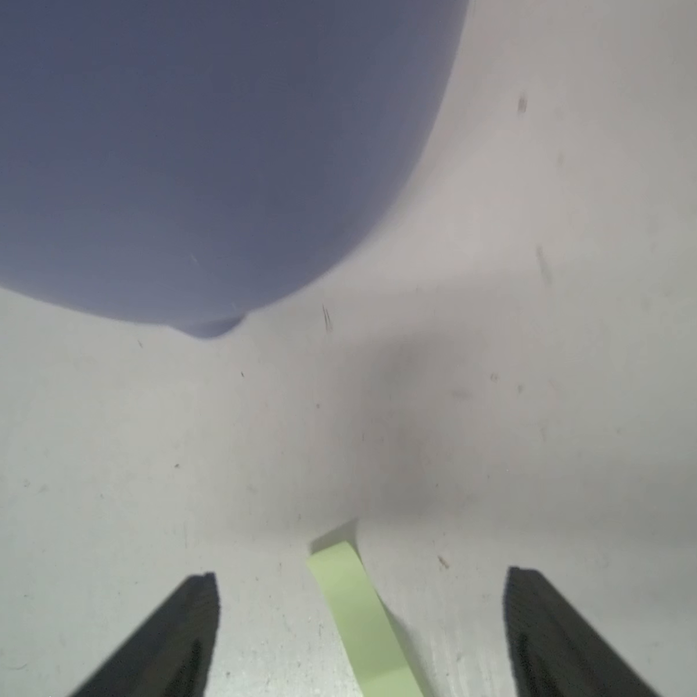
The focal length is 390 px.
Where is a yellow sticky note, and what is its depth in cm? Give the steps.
Pixel: (381, 669)
Edge pixels: (340, 637), (387, 616)
Apparent size = √((387 - 340)² + (637 - 616)²) = 51 px
Real size ≈ 1.9 cm
Distance = focal length × real size / apparent size = 390 × 1.9 / 51 = 14.5 cm
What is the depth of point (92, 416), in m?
0.17
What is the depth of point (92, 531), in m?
0.17
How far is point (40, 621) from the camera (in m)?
0.16
